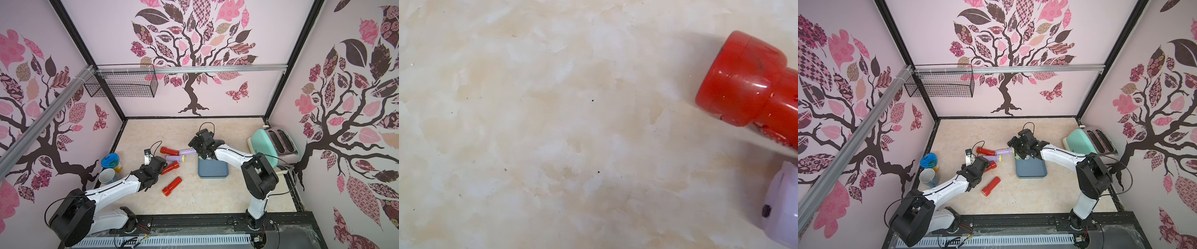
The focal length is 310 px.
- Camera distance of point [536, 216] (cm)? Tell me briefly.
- Roughly 18.3cm.
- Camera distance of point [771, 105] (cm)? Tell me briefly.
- Roughly 17.0cm.
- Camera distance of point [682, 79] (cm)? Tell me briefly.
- Roughly 21.6cm.
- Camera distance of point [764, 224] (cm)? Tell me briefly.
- Roughly 16.5cm.
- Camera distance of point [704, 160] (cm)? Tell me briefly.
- Roughly 19.0cm.
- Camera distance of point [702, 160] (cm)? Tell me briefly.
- Roughly 19.0cm.
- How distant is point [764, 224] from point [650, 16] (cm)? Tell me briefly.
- Just about 15.4cm.
